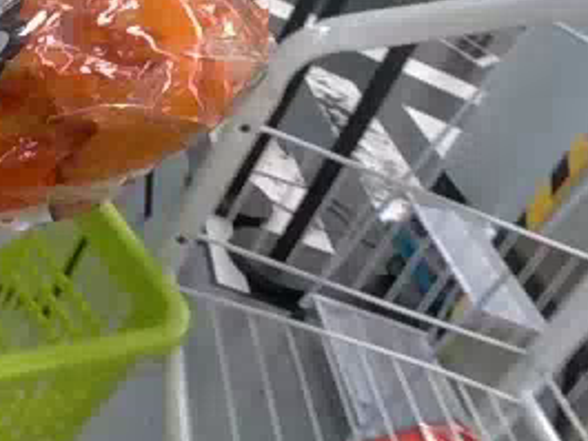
Between point x=271, y=240 and point x=538, y=198, the one more in the foreground is point x=538, y=198.
Between point x=491, y=162 and point x=529, y=380, the one more in the foreground is point x=529, y=380.
Between point x=553, y=91 and point x=183, y=253, the one more in the foreground is point x=183, y=253.
